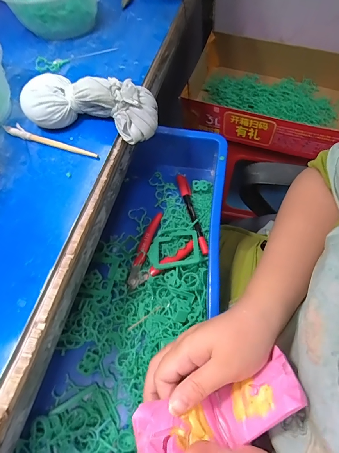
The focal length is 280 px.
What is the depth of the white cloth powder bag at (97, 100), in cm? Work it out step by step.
Edge pixels: (21, 91), (157, 116)
Actual span across the view ~ 14.9 cm
Span in the image = sqrt((157 - 21)**2 + (116 - 91)**2) = 138 px
Distance = focal length * actual span / span in the image = 280 * 14.9 / 138 = 30.2 cm
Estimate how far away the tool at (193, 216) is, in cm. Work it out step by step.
Edge pixels: (179, 174), (207, 254)
Actual span across the view ~ 12.6 cm
Span in the image = sqrt((207 - 179)**2 + (254 - 174)**2) = 85 px
Distance = focal length * actual span / span in the image = 280 * 12.6 / 85 = 41.5 cm
